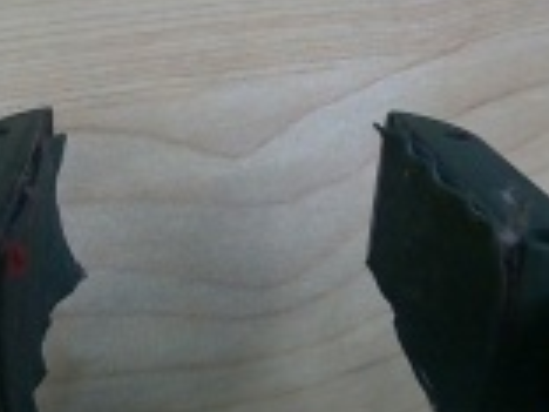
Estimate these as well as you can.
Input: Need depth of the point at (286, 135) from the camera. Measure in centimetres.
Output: 14.7
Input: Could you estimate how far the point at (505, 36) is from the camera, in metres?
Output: 0.174
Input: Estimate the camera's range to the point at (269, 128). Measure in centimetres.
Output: 14.7
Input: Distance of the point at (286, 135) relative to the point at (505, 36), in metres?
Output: 0.059
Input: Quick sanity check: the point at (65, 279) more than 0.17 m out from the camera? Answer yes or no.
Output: No.
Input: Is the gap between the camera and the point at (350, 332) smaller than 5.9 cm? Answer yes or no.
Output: No.
